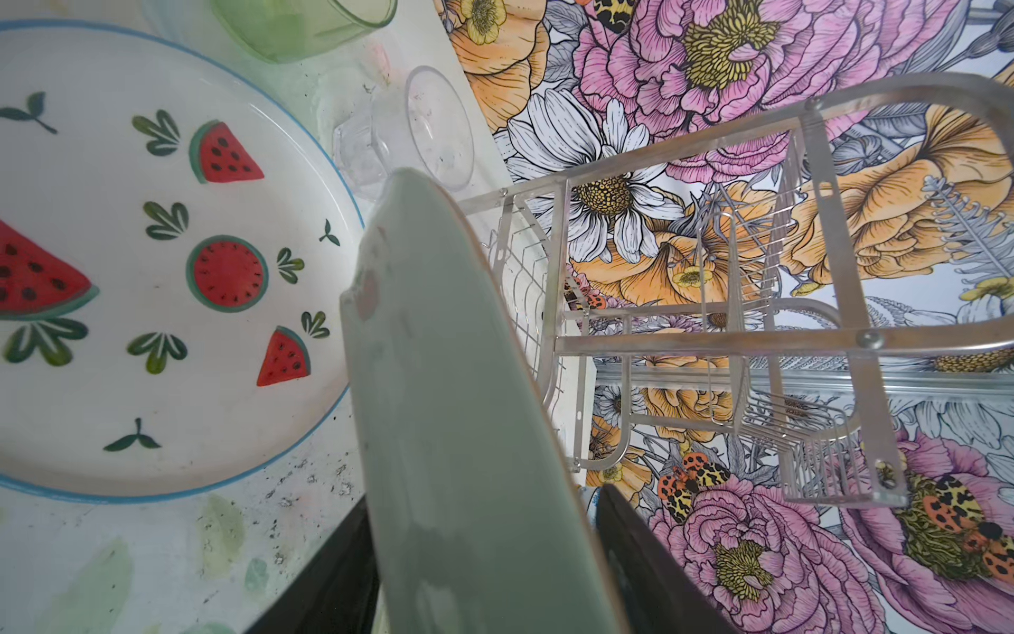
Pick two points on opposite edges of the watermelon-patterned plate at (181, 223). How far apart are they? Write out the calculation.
Real size ≈ 20.9 cm
Edges: (180, 48), (180, 493)
Size in the image = 493 - 48 = 445 px
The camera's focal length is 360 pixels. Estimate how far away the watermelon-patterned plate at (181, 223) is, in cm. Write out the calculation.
Distance = focal length * real size / size in the image = 360 * 20.9 / 445 = 16.9 cm
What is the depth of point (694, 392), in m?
0.91
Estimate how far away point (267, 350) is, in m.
0.22
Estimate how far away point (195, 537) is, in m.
0.20
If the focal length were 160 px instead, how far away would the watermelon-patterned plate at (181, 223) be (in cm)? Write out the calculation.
Distance = focal length * real size / size in the image = 160 * 20.9 / 445 = 7.5 cm
